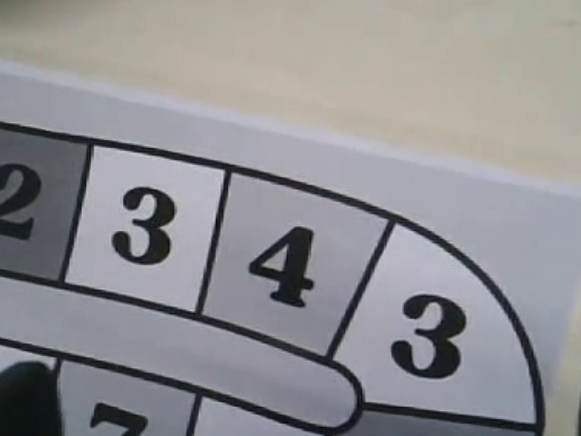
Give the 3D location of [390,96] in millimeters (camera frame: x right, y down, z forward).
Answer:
(29, -35, 218)

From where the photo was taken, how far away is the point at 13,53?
245 millimetres

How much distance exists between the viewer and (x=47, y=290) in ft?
0.77

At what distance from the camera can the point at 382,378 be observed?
21.0cm

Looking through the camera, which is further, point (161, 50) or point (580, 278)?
point (161, 50)

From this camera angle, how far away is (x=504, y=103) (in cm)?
21.1

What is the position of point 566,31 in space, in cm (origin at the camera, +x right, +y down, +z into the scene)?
(7.5, -5.1, 21.0)

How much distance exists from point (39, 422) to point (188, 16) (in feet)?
0.52

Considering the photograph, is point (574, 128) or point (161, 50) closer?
point (574, 128)

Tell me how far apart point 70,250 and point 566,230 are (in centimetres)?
14.5

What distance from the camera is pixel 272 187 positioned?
221mm

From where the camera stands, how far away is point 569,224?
0.668 ft

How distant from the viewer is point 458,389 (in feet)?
0.67

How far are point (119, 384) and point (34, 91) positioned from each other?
6.35 inches

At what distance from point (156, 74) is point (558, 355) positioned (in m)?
0.14

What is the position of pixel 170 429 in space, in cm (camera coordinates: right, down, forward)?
(-3.5, 6.2, 22.1)

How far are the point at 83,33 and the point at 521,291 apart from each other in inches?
6.04

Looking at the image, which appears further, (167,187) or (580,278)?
(167,187)

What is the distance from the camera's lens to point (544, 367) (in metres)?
0.20

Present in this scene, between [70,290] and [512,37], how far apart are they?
149 millimetres

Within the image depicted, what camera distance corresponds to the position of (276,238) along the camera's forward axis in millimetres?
220
